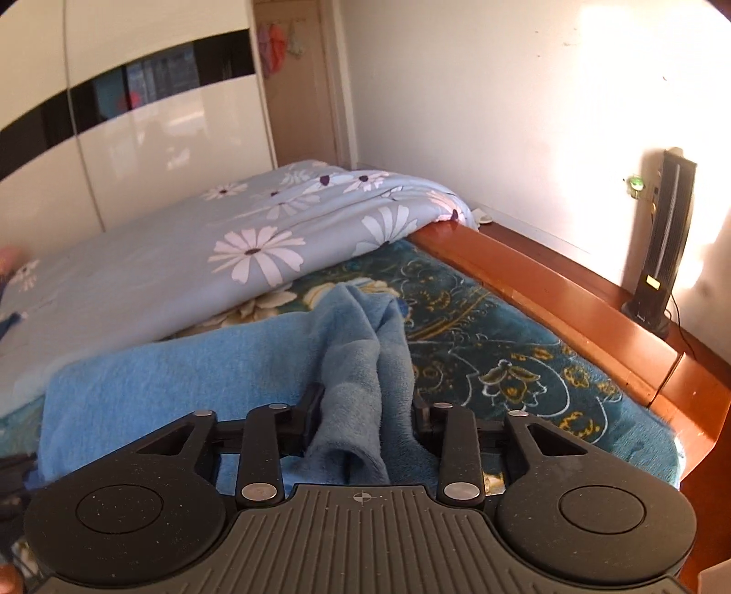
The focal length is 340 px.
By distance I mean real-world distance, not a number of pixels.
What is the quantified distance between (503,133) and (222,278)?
1.681 metres

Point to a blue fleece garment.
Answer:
(159, 384)

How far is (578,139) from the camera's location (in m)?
1.153

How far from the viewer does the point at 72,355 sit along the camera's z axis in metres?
0.444

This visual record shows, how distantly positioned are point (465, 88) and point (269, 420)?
7.022 feet

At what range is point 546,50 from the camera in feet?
3.406

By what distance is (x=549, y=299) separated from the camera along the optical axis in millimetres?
469

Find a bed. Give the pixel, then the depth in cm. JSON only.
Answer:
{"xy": [571, 293], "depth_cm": 46.9}

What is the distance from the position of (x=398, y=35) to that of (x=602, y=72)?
5.280 feet

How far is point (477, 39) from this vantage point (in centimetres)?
133.9

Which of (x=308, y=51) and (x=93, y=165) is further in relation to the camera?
(x=308, y=51)

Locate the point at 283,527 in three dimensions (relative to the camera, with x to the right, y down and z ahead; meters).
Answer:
(-0.013, 0.036, 0.049)

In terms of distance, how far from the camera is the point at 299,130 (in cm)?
305.1

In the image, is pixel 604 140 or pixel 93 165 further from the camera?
pixel 93 165

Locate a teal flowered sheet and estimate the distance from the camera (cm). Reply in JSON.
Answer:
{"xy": [503, 366], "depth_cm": 38.4}

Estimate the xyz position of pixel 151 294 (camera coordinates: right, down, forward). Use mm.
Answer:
(-397, -36, 557)

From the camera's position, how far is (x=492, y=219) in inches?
73.92

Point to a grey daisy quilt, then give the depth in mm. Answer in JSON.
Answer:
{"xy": [182, 256], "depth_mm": 676}

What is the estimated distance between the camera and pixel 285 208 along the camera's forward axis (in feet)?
2.583

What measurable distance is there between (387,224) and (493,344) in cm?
34.0

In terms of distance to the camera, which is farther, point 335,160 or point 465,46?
point 335,160
